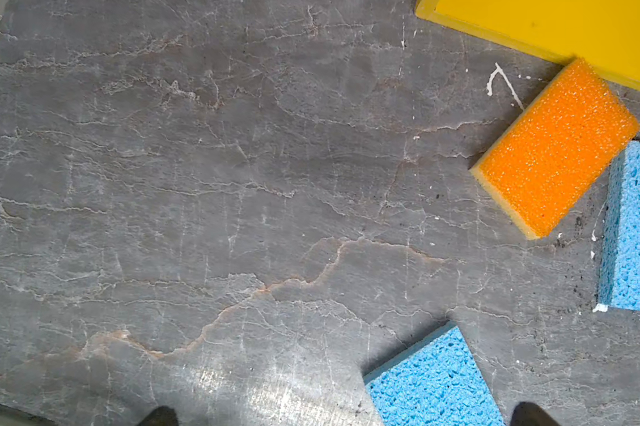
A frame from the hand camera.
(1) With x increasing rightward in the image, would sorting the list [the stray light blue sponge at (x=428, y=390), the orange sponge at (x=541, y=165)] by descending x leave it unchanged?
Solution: no
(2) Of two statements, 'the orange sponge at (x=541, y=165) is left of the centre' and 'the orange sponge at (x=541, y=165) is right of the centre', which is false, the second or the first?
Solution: the first
